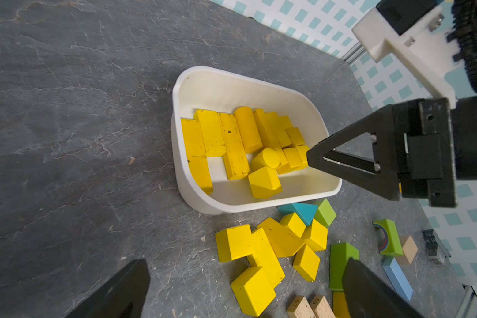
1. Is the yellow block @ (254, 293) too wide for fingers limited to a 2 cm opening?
Yep
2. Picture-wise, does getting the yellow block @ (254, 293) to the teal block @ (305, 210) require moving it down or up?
up
